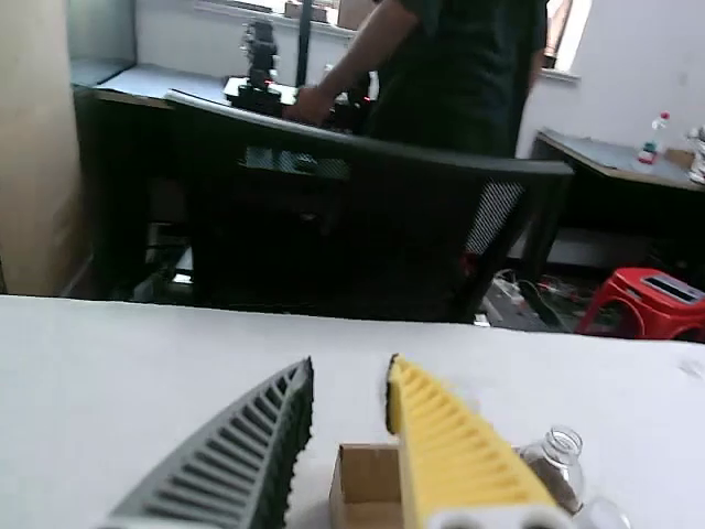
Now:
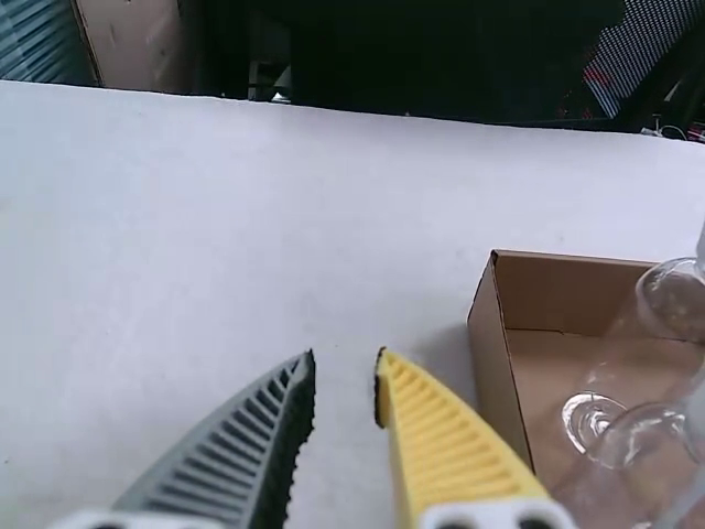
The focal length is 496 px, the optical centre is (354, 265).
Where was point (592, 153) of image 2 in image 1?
[428, 335]
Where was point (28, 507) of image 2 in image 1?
out of view
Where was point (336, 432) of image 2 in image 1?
out of view
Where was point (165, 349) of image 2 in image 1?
out of view
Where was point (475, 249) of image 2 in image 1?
[336, 431]
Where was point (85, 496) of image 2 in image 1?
out of view
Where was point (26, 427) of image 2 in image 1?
out of view
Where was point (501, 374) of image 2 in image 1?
out of view
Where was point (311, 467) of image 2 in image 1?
out of view
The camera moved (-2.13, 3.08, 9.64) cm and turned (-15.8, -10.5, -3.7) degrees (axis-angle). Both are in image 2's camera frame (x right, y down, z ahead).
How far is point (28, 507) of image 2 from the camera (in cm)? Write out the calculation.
Match in image 1: out of view, so can't triangulate
Depth by eye: about 19.0 cm
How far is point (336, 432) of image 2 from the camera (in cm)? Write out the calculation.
Match in image 1: out of view, so can't triangulate
Depth by eye: about 22.3 cm
